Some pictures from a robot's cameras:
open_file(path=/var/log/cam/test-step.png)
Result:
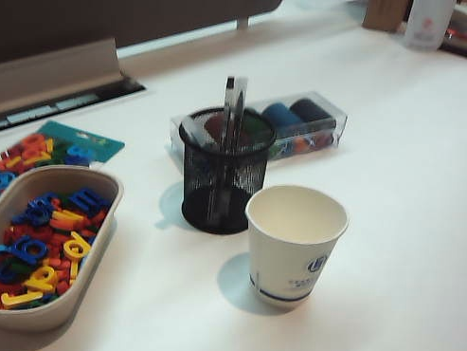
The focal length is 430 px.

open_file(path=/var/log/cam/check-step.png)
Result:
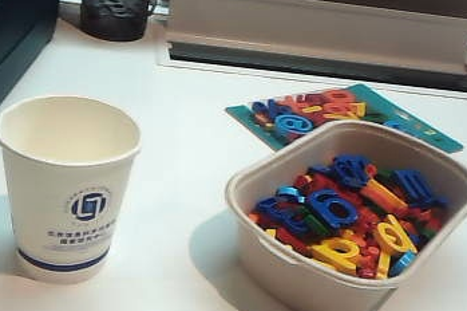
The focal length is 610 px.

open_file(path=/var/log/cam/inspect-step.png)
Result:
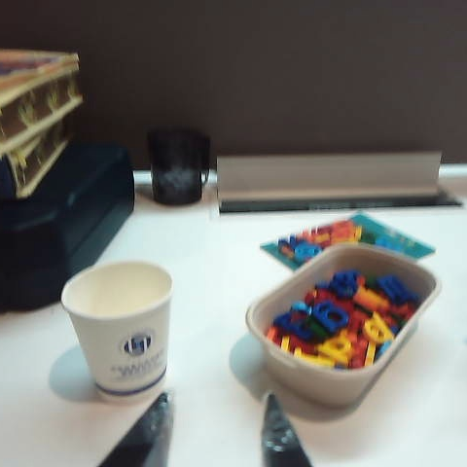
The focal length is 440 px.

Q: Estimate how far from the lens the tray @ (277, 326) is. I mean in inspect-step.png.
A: 36.8 cm
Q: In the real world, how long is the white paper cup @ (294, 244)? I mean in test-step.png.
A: 9.5 cm
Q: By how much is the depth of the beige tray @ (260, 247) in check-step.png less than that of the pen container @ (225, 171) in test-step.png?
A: 5.4 cm
